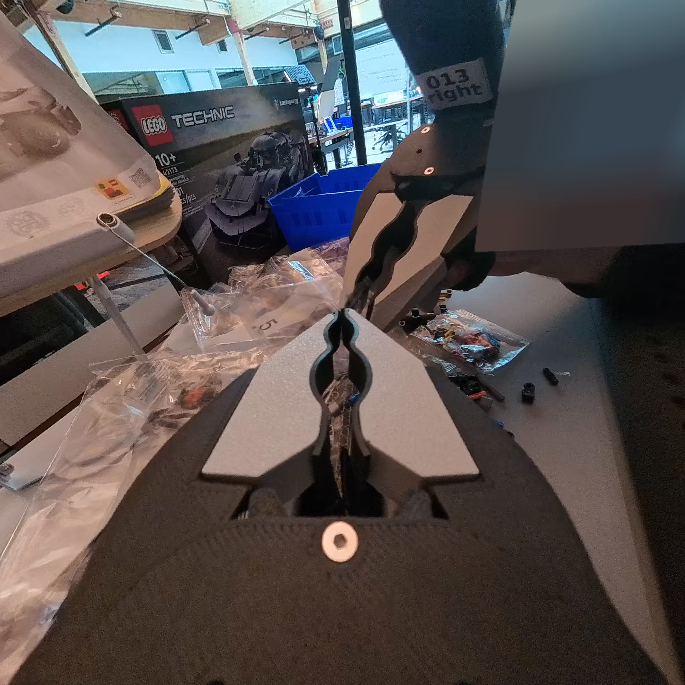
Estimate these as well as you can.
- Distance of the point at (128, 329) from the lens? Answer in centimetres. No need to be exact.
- 27 centimetres.
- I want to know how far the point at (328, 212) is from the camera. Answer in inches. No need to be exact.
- 19 inches.
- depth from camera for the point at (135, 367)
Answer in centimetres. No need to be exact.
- 32 centimetres.
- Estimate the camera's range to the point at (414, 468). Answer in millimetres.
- 64 millimetres.
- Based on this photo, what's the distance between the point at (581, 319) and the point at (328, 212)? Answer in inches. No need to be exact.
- 15 inches.
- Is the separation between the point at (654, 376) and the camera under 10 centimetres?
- No.
